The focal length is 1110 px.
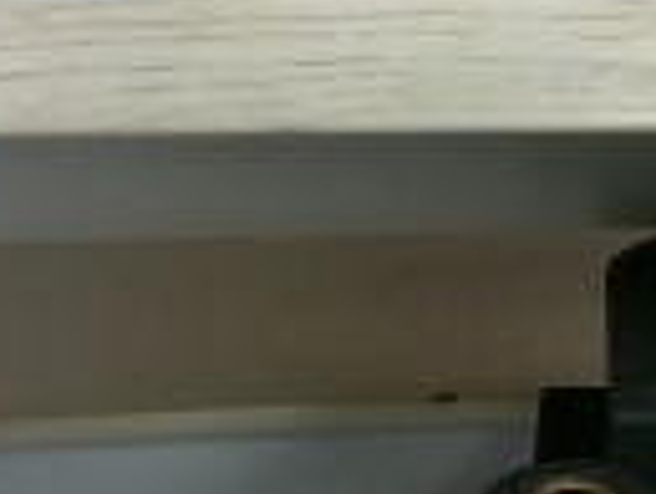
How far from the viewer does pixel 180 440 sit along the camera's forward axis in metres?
0.257

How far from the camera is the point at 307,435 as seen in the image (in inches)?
10.04

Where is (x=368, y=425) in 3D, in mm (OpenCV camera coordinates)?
(10, 41, 255)

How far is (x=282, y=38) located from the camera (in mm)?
74

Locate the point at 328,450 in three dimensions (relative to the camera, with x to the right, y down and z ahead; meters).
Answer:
(0.001, 0.046, 0.252)

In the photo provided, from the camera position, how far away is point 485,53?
2.87 inches

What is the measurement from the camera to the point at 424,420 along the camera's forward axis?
0.254 metres

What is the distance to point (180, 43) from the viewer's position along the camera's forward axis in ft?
0.244

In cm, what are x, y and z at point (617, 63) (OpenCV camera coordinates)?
(1.9, -1.2, 7.2)

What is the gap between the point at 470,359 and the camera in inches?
8.38

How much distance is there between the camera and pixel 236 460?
0.253 m

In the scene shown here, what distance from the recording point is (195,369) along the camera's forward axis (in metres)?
0.218

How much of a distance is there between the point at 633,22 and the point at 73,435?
0.208 m

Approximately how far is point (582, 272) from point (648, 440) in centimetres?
8.2
